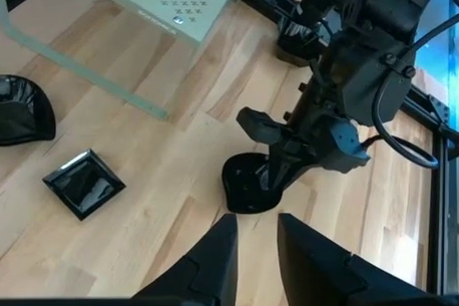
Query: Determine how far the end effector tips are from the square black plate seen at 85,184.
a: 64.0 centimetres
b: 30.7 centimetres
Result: b
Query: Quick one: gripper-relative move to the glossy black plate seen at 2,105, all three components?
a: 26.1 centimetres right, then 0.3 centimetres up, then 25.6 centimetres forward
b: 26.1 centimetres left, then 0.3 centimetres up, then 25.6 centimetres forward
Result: b
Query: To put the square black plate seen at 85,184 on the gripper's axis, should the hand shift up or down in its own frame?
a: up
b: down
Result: b
